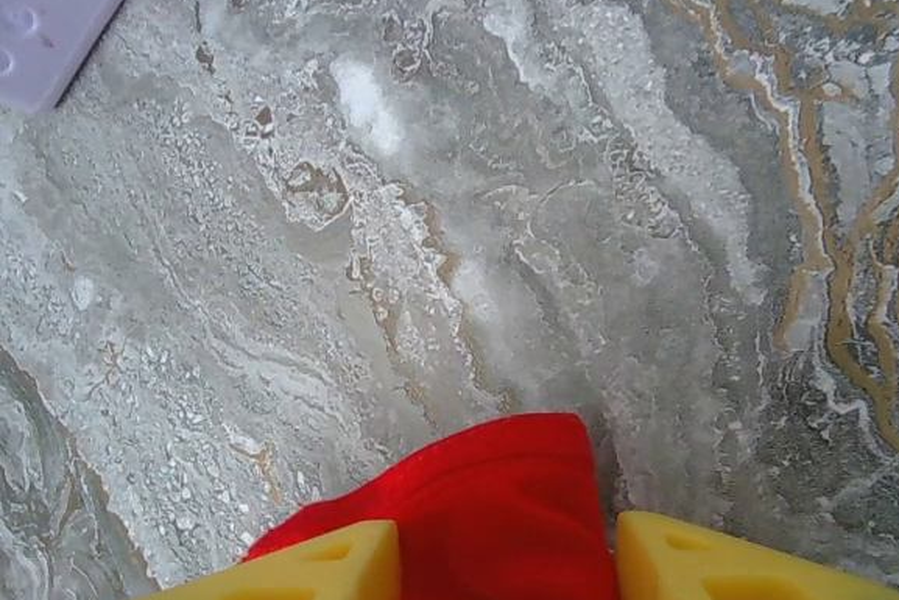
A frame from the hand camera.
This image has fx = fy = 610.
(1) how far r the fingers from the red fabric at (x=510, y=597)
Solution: It measures 8 mm.
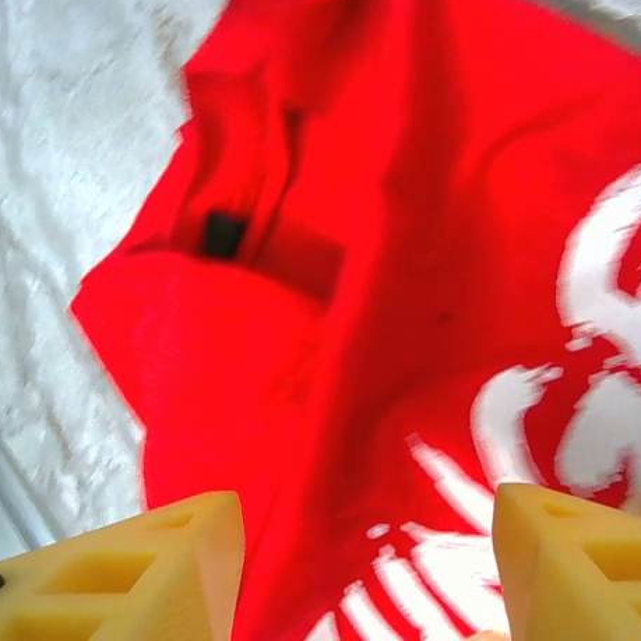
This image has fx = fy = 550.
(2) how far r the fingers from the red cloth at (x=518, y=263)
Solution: It measures 84 mm.
